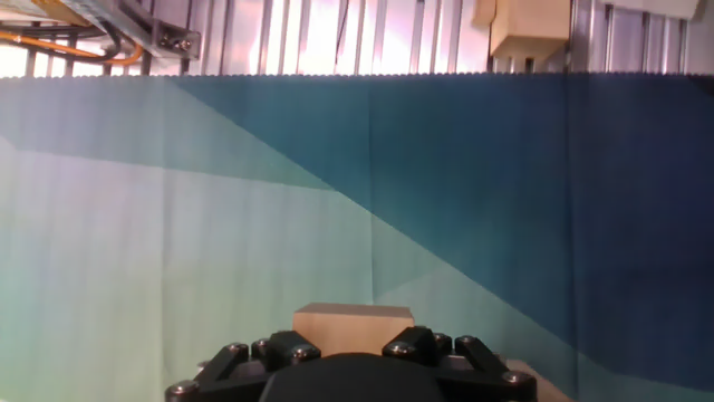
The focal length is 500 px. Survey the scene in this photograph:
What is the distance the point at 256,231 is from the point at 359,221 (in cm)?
10.7

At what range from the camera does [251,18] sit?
53.0 cm

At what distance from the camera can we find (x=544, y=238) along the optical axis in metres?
0.520

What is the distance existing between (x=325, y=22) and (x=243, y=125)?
0.452ft

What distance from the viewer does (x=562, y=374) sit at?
0.512 m

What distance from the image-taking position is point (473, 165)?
0.523 metres

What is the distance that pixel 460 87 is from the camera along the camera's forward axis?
0.528m

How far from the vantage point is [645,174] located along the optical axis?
0.525 metres

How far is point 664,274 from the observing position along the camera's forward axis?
519mm

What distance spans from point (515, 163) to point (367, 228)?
0.168 meters

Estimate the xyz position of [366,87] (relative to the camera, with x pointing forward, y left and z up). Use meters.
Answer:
(0.527, -0.006, 0.113)

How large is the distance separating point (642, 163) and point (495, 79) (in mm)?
174

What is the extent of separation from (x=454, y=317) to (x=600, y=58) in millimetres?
311

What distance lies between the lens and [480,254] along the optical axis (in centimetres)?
51.9

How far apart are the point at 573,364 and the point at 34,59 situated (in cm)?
63.7

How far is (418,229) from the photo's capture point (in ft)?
1.704

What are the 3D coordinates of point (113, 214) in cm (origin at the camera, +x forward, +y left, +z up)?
(51.8, 25.3, -1.9)

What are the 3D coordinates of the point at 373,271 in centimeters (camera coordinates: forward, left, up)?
(51.7, -1.3, -7.8)
